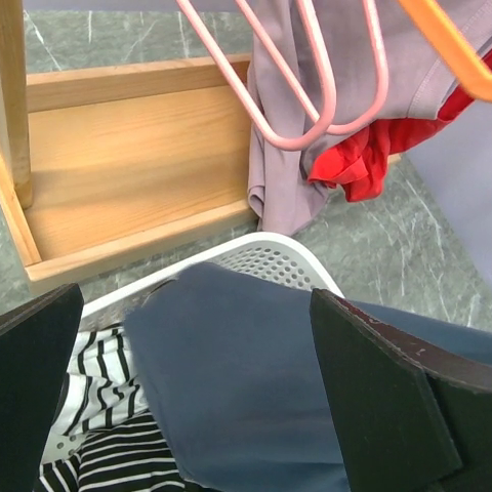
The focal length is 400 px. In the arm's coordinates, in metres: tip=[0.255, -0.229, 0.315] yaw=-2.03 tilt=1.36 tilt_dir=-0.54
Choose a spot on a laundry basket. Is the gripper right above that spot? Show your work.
Laundry basket: pixel (272, 256)
Where the gripper would land: (105, 379)
Offset right in the image ≈ 0.169 m
Offset up in the image ≈ 0.147 m
Image right, in the arm's axes = (cos(yaw), sin(yaw)) = (cos(-2.03), sin(-2.03)) = (-0.443, -0.896)
Image up, in the arm's axes = (-sin(yaw), cos(yaw)) = (0.896, -0.443)
Move = offset right × image right + offset up × image up = 0.169 × (-0.443, -0.896) + 0.147 × (0.896, -0.443) = (0.057, -0.217) m
New position = tip + move = (0.255, -0.229) + (0.057, -0.217) = (0.312, -0.446) m
Distance to move = √(0.057² + (-0.217)²) = 0.224 m
Lined up (within 0.02 m)? 0.224 ≥ 0.02, so no
